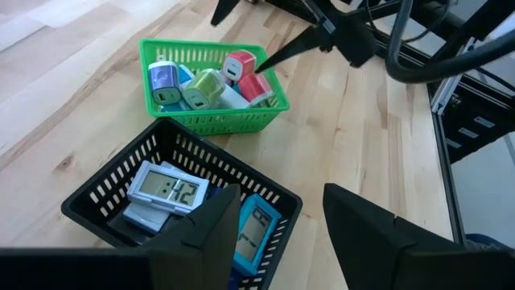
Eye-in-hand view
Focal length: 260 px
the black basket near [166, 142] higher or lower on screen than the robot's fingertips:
Higher
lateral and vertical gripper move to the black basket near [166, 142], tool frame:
Left 10.3 cm, down 2.8 cm
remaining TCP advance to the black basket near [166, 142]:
14.7 cm
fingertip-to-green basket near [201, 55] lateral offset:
Left 8.4 cm
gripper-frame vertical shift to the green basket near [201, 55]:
Up 5.2 cm
